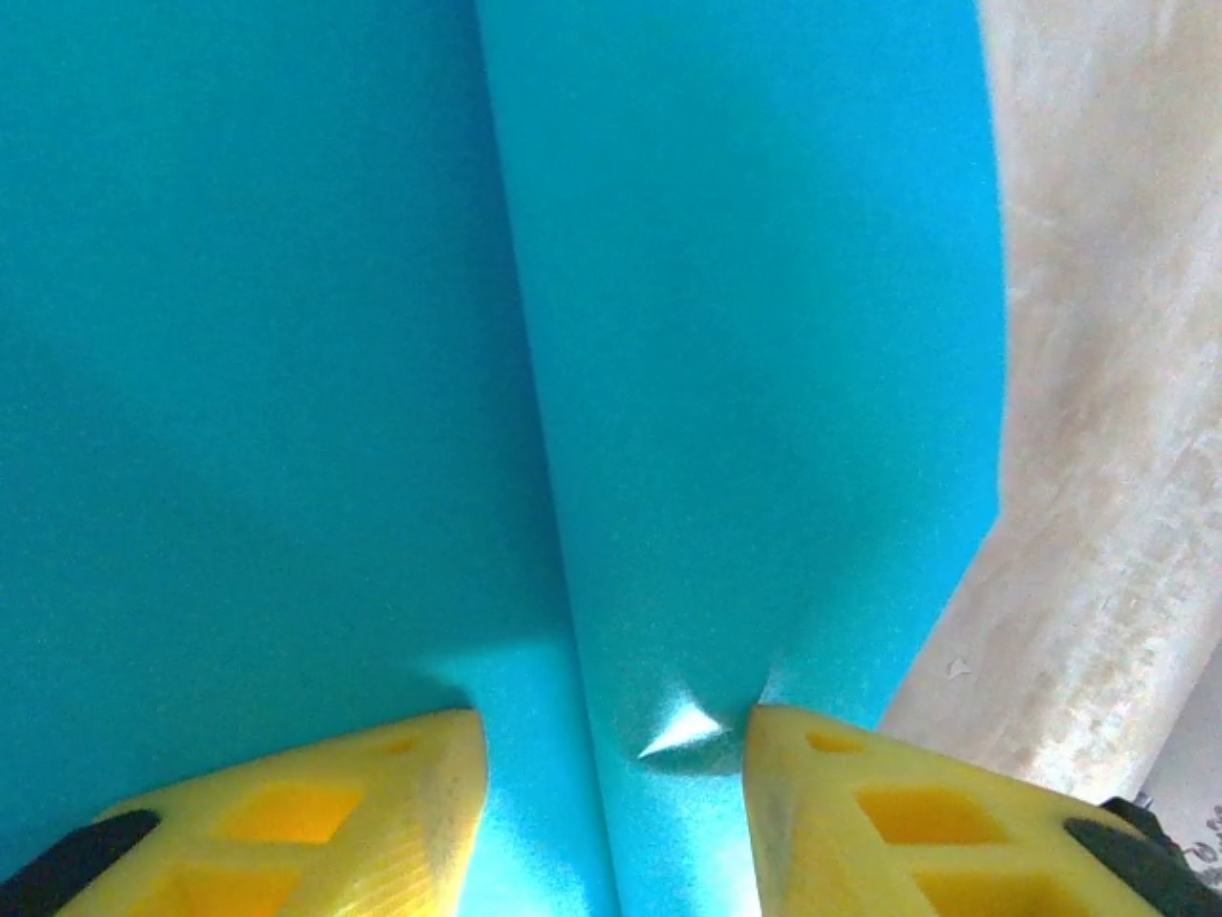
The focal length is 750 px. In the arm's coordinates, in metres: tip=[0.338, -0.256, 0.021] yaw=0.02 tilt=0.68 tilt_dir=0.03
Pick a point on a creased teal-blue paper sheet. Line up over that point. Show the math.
Creased teal-blue paper sheet: at (294, 507)
Spot straight below the gripper: (580, 716)
Error right in the picture ≈ -0.028 m
Error up in the picture ≈ 0.039 m
Picture right, in the arm's axes = (cos(yaw), sin(yaw)) = (cos(0.02), sin(0.02)) = (1.000, 0.020)
Picture up, in the arm's axes = (-sin(yaw), cos(yaw)) = (-0.020, 1.000)
Move = error right × picture right + error up × picture up = -0.028 × (1.000, 0.020) + 0.039 × (-0.020, 1.000) = (-0.029, 0.038) m
New position = tip + move = (0.338, -0.256) + (-0.029, 0.038) = (0.309, -0.218) m
Distance to move = √((-0.029)² + 0.038²) = 0.048 m
Lined up already (within 0.02 m)? 0.048 ≥ 0.02, so no
